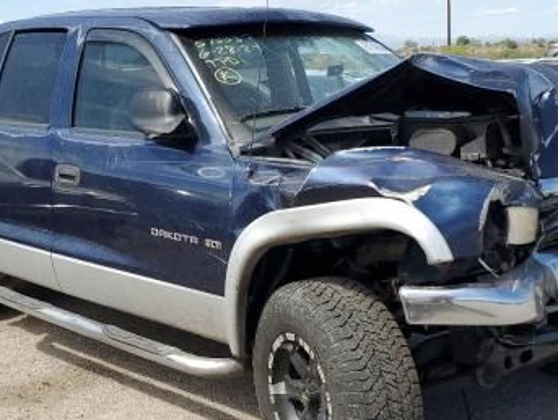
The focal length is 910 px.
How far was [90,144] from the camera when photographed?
4.51 m

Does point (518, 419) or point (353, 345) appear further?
point (518, 419)

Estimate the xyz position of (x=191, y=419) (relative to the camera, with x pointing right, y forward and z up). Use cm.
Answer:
(-44, 446, -104)

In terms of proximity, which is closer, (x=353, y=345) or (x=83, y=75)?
(x=353, y=345)

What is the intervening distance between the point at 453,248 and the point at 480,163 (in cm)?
84

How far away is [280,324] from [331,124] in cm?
95

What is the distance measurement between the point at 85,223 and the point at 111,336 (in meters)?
0.58

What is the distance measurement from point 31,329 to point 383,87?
11.5ft

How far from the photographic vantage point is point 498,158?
3.78 meters

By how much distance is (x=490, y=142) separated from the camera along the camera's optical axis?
3822mm

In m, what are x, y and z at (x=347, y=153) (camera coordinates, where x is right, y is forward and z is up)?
(0.26, 3.45, 0.21)

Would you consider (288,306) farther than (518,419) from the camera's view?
No

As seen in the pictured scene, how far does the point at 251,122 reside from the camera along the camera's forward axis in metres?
4.09

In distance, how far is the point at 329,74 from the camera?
4767mm

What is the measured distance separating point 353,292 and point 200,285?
82 cm

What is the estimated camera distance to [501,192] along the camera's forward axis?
312cm

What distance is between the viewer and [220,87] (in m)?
4.15

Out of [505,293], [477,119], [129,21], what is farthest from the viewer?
[129,21]

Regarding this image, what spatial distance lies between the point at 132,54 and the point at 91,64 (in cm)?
36

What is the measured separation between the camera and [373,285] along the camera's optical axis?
371 cm

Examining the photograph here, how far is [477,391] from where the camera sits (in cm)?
464

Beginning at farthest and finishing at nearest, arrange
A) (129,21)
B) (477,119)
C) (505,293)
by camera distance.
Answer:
(129,21) → (477,119) → (505,293)

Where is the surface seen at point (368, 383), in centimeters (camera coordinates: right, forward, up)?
(32, 319, -62)
